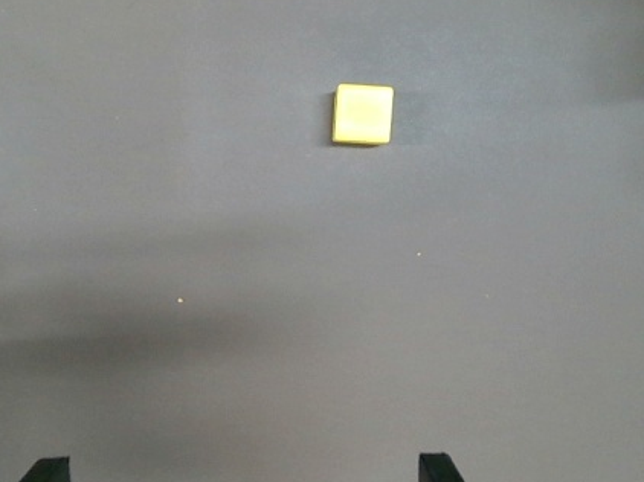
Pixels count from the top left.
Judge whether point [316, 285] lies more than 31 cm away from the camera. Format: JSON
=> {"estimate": true}
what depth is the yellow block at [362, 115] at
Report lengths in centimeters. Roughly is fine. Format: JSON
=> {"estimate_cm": 54}
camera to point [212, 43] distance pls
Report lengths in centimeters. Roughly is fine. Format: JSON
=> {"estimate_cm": 57}
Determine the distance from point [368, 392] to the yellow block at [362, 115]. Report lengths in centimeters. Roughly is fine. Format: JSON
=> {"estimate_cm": 28}
